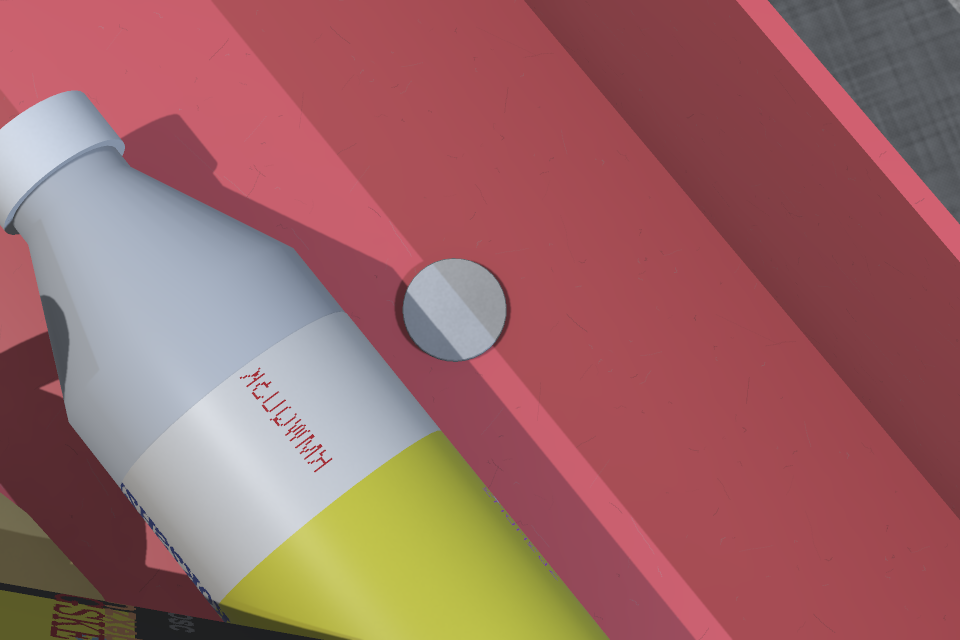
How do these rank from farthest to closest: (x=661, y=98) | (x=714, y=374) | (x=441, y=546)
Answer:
1. (x=714, y=374)
2. (x=661, y=98)
3. (x=441, y=546)

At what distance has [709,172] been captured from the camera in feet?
1.374

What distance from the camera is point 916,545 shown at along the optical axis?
43.6cm

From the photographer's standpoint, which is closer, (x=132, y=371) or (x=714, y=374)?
(x=132, y=371)

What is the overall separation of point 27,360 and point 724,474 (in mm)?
152

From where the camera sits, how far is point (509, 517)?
40.2 centimetres

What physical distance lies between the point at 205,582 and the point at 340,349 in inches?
2.03

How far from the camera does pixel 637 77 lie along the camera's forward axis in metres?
0.417

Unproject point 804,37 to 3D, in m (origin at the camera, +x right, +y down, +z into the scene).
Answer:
(0.072, -0.063, 0.456)

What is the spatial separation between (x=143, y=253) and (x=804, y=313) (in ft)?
0.455

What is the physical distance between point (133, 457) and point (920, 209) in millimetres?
156

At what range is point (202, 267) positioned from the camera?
39.0 cm

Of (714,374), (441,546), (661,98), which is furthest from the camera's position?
(714,374)

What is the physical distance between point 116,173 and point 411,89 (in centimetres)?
7.5

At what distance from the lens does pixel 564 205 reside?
44.7cm

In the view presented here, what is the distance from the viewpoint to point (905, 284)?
358 millimetres

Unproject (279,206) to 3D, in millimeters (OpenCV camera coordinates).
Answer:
(-44, -25, 446)

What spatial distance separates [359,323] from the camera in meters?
0.442

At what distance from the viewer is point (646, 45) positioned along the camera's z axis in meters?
0.395

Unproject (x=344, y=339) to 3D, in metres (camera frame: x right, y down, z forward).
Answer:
(-0.026, 0.004, 0.397)

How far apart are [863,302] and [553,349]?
7.9 cm

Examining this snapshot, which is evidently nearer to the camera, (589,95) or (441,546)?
(441,546)

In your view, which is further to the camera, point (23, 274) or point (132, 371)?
point (23, 274)
